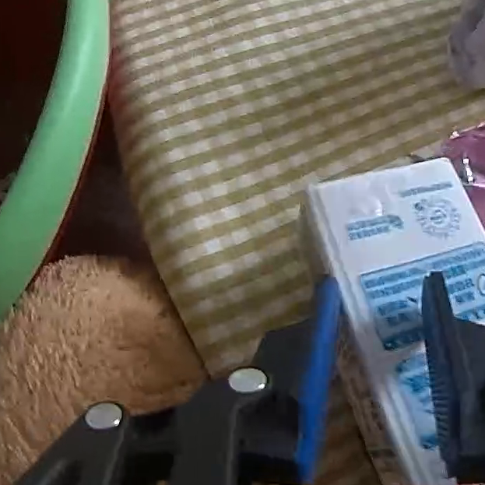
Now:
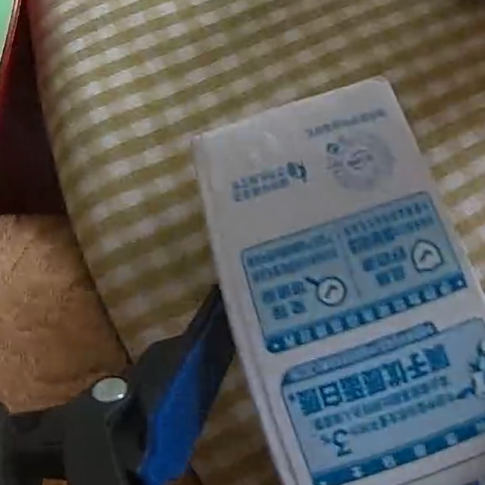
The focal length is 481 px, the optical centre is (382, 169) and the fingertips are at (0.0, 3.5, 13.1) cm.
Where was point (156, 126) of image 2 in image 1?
[231, 189]
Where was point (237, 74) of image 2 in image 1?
[296, 149]
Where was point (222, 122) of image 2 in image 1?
[288, 187]
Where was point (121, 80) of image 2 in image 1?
[200, 148]
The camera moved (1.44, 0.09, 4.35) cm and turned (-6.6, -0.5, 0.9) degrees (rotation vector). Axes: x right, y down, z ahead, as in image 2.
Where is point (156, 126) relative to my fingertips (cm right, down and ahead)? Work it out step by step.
In image 1: (231, 189)
Lens distortion: too large to triangulate
Depth by eye ≈ 14.3 cm
Right of the camera ≈ -7.4 cm
Down from the camera ≈ -1.4 cm
From the fingertips = (right, down, depth) − fingertips = (-7.4, -1.4, 14.3) − (0.0, 3.5, 13.1) = (-7.4, -4.9, 1.2) cm
Would the fingertips close on that exact spot? no
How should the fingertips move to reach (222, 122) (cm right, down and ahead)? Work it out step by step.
In image 1: (288, 187)
Lens distortion: small
Without the rotation = (288, 187) rotated by (6.6, 0.5, -0.9) degrees = (292, 133)
Parallax in x = 292 − 222 = 70 px
Pixels from centre = 292 − 382 = -90 px
Depth = (focal length × move right − pixels from centre × move ahead) ÷ parallax = (481 × 1.44 − (-90) × 4.35) ÷ 70 = (692.64 − (-391.5)) ÷ 70 = 1084.14 ÷ 70 = 15.5 cm
Right of the camera ≈ -5.4 cm
Down from the camera ≈ -1.6 cm
From the fingertips = (right, down, depth) − fingertips = (-5.4, -1.6, 15.5) − (0.0, 3.5, 13.1) = (-5.4, -5.1, 2.4) cm
Would the fingertips close on that exact spot? no
